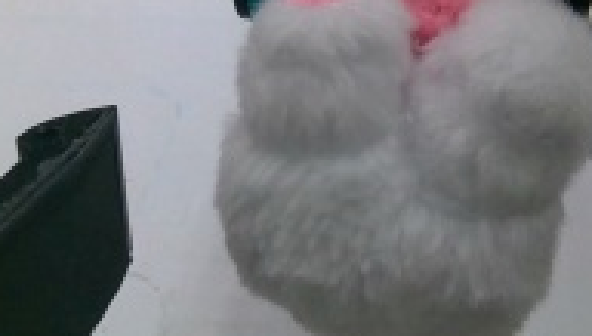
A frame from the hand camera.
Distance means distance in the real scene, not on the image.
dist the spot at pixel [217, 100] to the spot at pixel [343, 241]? About 12.5 inches
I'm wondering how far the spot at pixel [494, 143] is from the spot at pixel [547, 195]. About 0.4 inches
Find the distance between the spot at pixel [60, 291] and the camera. About 3.2 inches
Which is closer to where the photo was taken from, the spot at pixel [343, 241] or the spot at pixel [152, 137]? The spot at pixel [343, 241]
